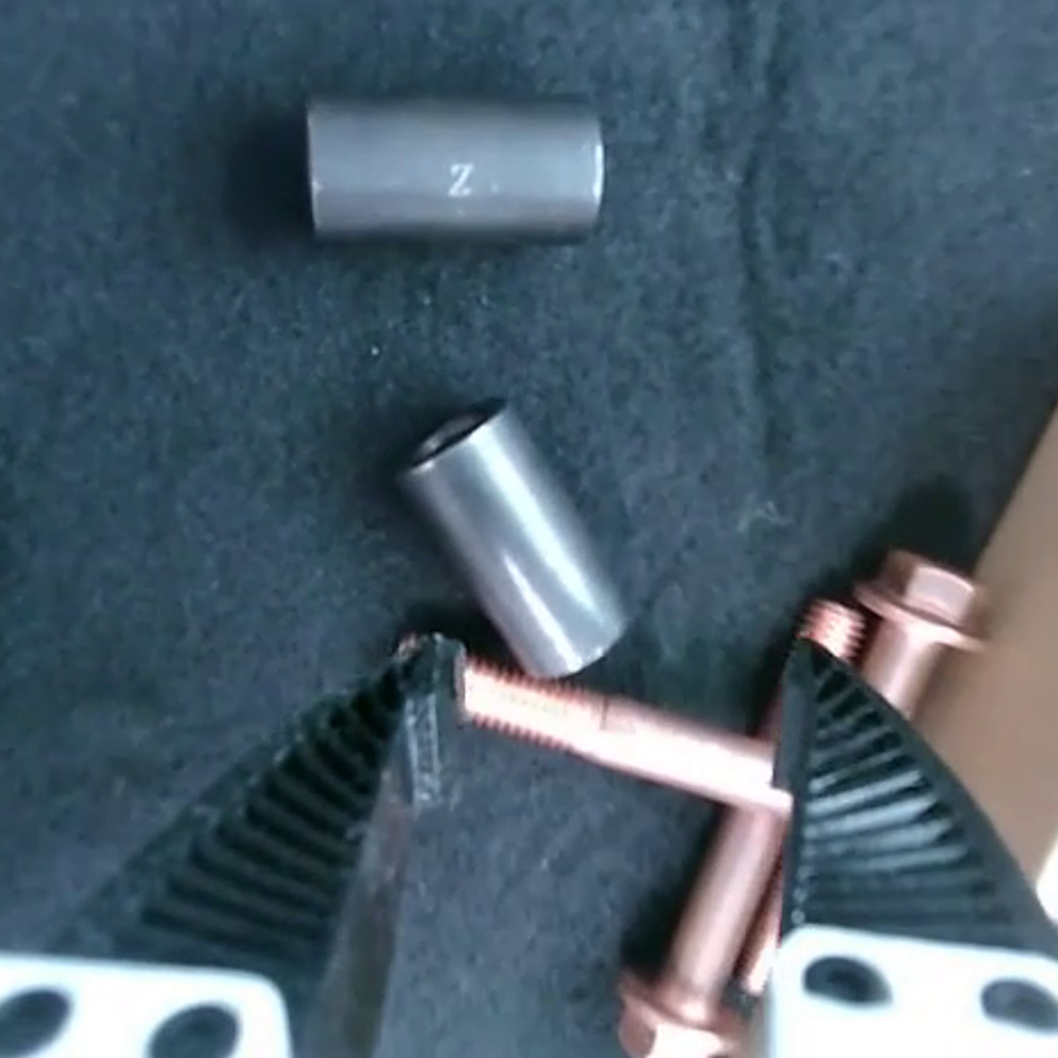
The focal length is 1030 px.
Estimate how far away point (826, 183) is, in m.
0.172
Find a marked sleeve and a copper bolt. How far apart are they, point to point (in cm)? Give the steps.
Marked sleeve: pixel (454, 169), depth ≈ 13.4 cm
Copper bolt: pixel (596, 728), depth ≈ 16.2 cm
Offset in the image plane ≈ 8.1 cm
Depth offset = 16.2 − 13.4 = 2.8 cm
Distance = √(offset in the image plane² + depth offset²) = √(8.1² + 2.8²) = 8.6 cm
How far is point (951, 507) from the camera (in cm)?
18.9
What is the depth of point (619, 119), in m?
0.159
